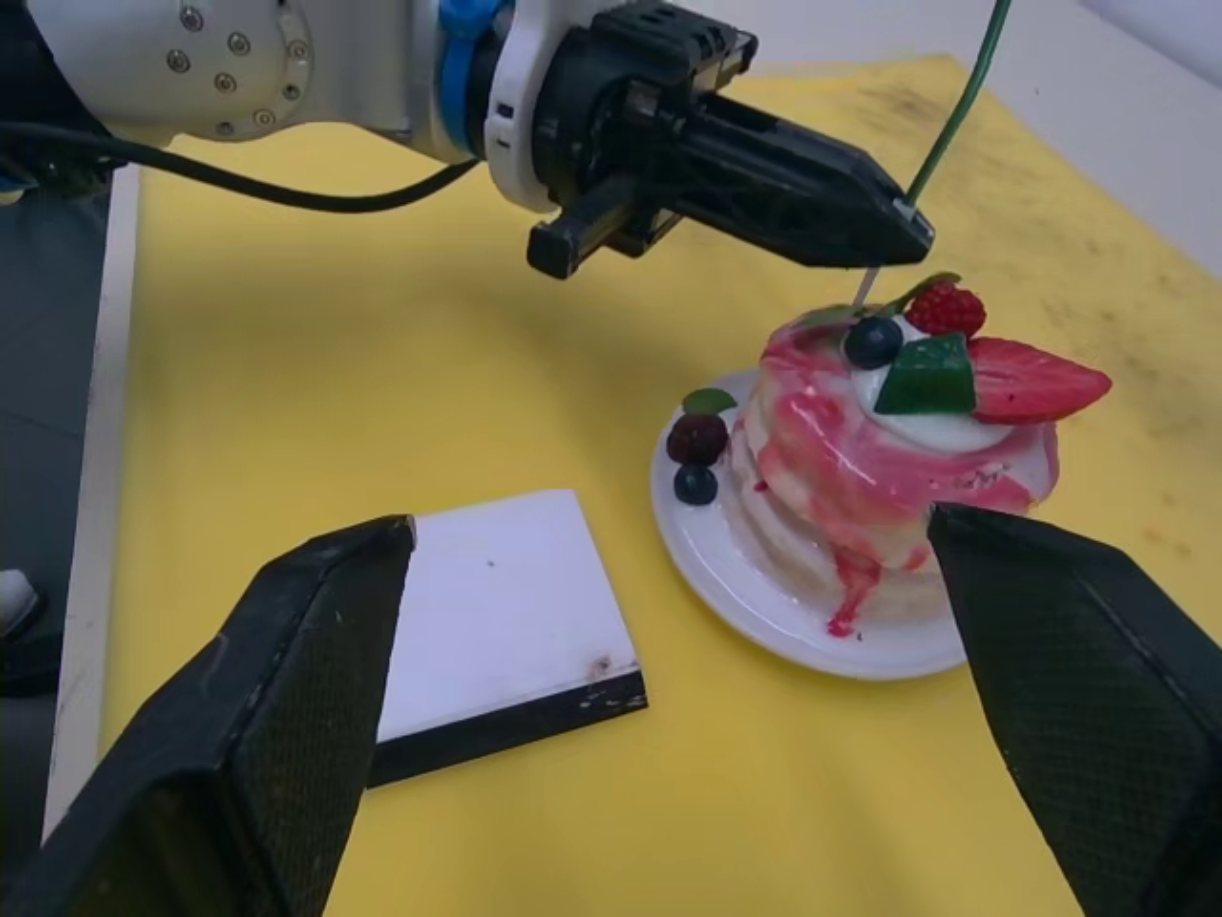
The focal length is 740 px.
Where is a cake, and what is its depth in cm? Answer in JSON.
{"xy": [884, 411], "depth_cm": 18.1}
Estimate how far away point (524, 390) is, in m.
0.283
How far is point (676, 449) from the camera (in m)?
0.242
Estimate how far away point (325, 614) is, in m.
0.073
